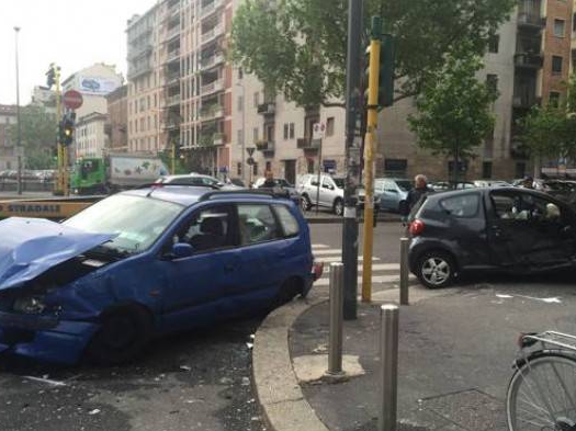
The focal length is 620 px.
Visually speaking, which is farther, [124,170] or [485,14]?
[124,170]

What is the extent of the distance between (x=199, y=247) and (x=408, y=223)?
4433 millimetres

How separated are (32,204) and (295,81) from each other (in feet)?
65.3

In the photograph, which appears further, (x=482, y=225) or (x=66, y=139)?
(x=66, y=139)

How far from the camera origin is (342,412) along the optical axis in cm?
399

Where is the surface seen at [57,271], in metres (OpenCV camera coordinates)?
(-1.79, 0.44, 4.81)

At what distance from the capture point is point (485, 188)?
8970 millimetres

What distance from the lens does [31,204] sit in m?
9.83

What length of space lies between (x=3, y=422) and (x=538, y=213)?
23.9ft

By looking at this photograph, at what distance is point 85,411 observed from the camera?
422 cm

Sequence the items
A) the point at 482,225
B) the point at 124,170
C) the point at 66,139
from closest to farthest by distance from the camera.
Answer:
1. the point at 482,225
2. the point at 66,139
3. the point at 124,170

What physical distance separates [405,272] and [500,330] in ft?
4.72

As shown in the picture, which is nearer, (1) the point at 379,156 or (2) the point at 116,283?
(2) the point at 116,283

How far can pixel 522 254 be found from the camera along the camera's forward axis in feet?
28.4

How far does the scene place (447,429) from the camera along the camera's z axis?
3714 millimetres

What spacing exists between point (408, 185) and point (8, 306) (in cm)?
2324

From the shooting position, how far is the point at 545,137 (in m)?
38.7

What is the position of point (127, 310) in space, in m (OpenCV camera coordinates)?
(-1.32, 0.79, 5.09)

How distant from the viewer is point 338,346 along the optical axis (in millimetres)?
4625

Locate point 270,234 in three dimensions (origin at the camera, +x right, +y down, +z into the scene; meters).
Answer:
(-0.19, 0.20, 6.74)

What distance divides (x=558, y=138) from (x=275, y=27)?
814 inches

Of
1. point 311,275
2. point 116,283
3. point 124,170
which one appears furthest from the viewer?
point 124,170

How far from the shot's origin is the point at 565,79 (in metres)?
48.5
